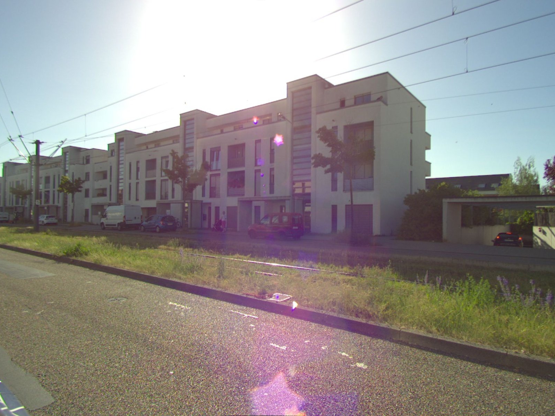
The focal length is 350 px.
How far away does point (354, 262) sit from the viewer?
10.5 metres

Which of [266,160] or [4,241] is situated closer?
[4,241]

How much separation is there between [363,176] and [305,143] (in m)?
7.28

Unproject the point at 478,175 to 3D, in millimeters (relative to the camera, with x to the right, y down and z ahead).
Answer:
(38657, -6009, 68438)

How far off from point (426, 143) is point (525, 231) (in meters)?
12.9

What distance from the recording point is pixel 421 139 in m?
34.4

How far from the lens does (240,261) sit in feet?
36.3

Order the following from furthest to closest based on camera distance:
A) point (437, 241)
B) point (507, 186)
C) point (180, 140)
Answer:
point (507, 186), point (180, 140), point (437, 241)

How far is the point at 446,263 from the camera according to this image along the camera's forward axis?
11.4 m

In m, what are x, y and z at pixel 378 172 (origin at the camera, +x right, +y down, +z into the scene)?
(7.48, -2.55, 25.91)

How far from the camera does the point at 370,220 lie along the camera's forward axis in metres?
26.3

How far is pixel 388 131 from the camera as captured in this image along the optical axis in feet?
89.7

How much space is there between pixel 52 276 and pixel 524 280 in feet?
35.5

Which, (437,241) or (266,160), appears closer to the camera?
(437,241)

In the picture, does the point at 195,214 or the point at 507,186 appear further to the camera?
the point at 507,186

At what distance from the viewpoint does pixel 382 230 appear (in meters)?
25.9

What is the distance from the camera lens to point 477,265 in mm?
10843

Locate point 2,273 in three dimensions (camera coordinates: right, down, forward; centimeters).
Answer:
(-671, 155, 817)

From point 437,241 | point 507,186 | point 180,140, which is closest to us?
point 437,241

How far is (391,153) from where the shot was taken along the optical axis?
2780cm

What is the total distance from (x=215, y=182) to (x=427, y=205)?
21576mm

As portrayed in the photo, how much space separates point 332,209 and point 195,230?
45.7 ft

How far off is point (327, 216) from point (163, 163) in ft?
79.5
